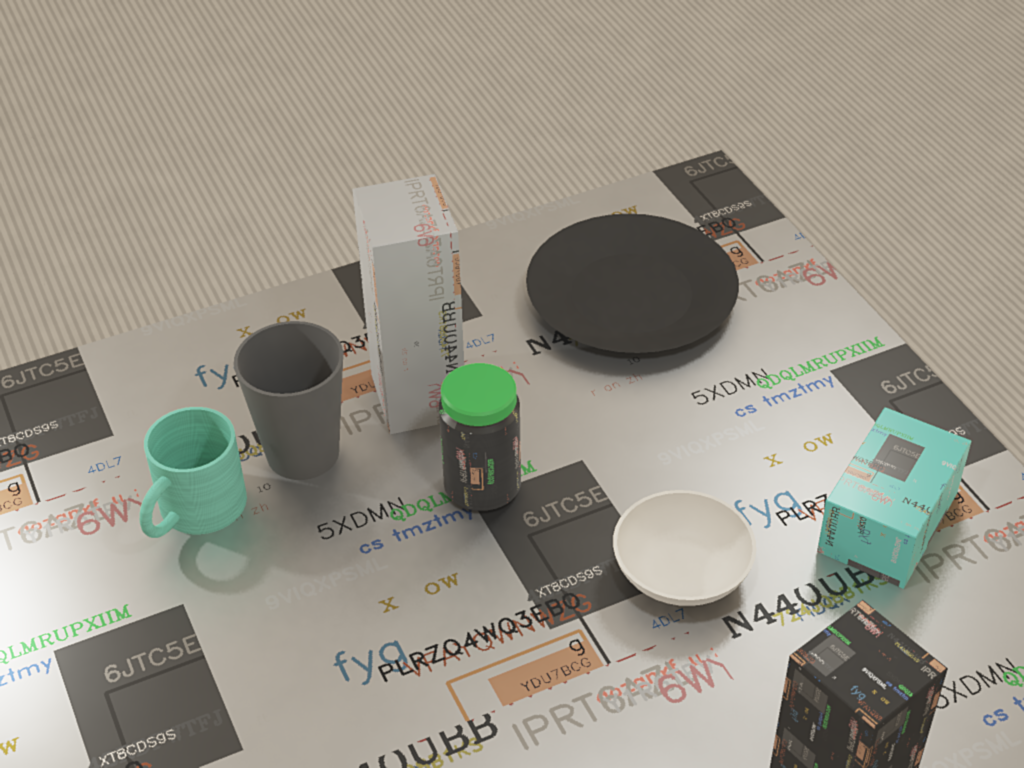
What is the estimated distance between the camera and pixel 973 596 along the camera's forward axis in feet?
4.179

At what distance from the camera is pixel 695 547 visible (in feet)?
4.291

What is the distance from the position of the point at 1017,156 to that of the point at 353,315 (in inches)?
82.24

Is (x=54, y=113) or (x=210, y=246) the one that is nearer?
(x=210, y=246)

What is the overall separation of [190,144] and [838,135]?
130.9 cm

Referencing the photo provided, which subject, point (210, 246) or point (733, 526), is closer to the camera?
point (733, 526)

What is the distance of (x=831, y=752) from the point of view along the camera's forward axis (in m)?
1.017

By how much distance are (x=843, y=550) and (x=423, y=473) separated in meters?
0.353

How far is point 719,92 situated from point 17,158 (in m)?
1.440

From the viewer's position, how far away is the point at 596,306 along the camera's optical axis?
59.73 inches

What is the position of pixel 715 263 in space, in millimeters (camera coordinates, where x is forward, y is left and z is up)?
(1542, -193, 114)

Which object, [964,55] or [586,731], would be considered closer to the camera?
[586,731]

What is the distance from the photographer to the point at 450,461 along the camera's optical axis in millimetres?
1311

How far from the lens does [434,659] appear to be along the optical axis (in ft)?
4.061

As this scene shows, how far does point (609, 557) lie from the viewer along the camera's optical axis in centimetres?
130.7

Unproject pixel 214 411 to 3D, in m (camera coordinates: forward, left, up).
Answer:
(1.325, 0.243, -0.022)

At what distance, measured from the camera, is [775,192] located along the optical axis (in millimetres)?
3148
